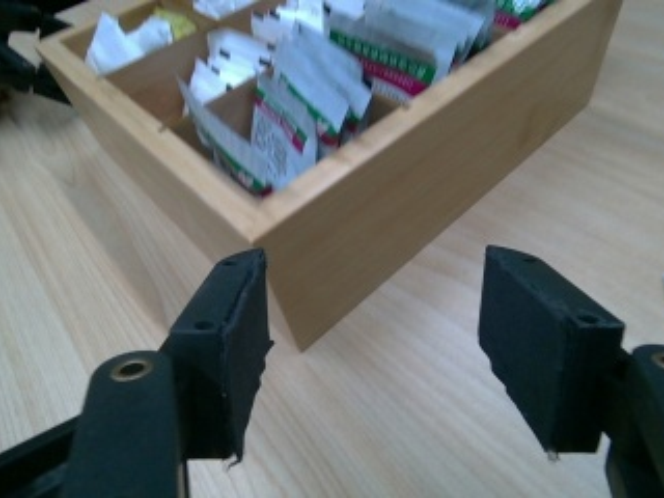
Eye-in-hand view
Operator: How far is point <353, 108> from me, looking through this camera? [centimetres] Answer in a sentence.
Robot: The range from the camera to point <353, 108> is 15.7 centimetres.
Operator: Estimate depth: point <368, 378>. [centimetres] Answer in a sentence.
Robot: In camera coordinates, point <368, 378> has a depth of 18.2 centimetres.
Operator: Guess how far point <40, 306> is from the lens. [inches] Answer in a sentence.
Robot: From the viewpoint of this photo, point <40, 306> is 9.1 inches away.
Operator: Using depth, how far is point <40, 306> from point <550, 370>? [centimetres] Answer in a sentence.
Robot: A string stretched from point <40, 306> to point <550, 370> would measure 24.4 centimetres.
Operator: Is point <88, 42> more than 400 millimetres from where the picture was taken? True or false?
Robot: false
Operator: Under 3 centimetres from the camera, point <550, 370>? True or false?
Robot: false
